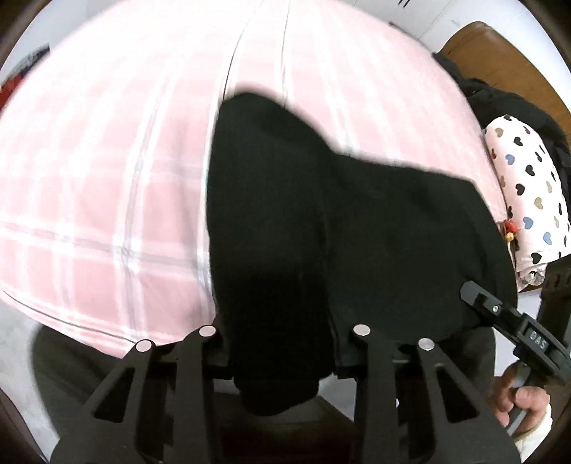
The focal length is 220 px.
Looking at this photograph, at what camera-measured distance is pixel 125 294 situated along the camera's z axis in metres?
0.12

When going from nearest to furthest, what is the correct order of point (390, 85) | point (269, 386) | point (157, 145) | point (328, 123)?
point (269, 386), point (157, 145), point (328, 123), point (390, 85)

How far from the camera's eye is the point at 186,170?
162 mm

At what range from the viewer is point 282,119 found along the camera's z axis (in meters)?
0.20

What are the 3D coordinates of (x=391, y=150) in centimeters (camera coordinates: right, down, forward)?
(13.3, -10.0, 23.9)

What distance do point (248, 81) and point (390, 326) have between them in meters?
0.30

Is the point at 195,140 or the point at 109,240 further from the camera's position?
the point at 195,140

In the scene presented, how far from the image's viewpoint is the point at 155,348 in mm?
63

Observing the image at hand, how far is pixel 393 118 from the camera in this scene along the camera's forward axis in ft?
0.89

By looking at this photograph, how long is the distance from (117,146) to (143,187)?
2.38 inches

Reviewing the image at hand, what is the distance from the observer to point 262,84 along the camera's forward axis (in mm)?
217

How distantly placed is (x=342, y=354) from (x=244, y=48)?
1.203 ft

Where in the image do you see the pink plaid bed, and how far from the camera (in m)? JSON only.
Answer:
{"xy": [107, 178], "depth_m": 0.139}

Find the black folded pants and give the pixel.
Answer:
(321, 231)

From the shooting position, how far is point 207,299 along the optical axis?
141 millimetres

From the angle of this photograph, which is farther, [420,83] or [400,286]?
[420,83]

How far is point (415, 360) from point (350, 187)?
16.2cm

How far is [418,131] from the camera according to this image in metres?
0.28

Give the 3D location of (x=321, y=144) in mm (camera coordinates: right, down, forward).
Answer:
(37, -87, 207)

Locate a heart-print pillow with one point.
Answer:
(527,200)
